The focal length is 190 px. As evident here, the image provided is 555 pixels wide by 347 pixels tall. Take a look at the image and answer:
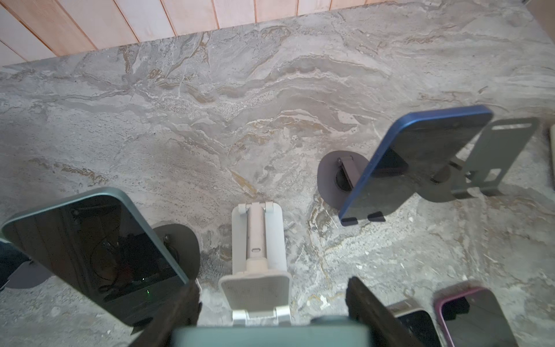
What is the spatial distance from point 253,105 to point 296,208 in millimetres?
166

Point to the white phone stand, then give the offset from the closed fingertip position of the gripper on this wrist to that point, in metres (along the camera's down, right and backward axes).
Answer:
(255, 288), offset (0.042, -0.014, -0.082)

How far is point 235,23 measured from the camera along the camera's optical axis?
1.162 feet

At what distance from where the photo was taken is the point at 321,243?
0.252m

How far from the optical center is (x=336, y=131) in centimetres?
29.8

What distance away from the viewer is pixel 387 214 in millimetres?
244

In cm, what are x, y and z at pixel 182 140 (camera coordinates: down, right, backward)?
(-5.4, -13.4, -29.2)

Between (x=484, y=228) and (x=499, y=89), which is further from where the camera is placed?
(x=499, y=89)

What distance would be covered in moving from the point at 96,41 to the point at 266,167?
0.358 metres

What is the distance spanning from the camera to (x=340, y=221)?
0.237m

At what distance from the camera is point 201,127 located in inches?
11.75

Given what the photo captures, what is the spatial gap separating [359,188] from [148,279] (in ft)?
0.663

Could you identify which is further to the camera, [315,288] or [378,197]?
[315,288]

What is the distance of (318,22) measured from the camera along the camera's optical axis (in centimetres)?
35.9

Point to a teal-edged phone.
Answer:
(270, 336)

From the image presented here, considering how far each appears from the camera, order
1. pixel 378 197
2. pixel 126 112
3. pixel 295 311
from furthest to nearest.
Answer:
pixel 126 112 > pixel 295 311 > pixel 378 197

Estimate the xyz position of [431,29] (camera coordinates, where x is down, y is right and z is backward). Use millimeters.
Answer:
(-256, 293, -357)

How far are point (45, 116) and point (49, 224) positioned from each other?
30.3 cm

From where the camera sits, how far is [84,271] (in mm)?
147
